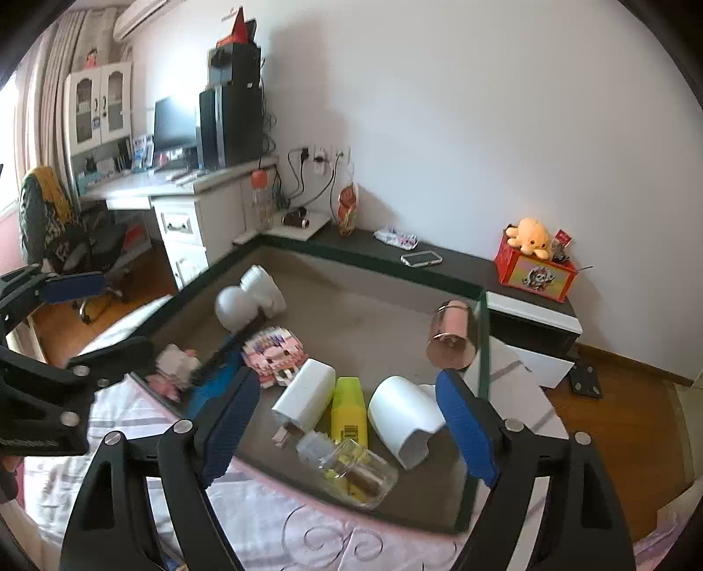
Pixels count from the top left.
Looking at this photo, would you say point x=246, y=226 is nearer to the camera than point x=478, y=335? No.
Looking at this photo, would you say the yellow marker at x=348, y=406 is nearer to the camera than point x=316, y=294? Yes.
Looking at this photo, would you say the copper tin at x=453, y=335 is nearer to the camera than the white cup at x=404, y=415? No.
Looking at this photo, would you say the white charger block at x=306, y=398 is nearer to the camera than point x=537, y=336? Yes.
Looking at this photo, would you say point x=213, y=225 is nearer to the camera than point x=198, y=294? No.
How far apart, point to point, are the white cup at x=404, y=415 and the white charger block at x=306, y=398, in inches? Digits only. 2.5
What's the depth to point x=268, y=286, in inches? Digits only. 9.9
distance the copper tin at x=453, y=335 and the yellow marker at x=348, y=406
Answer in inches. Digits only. 4.2
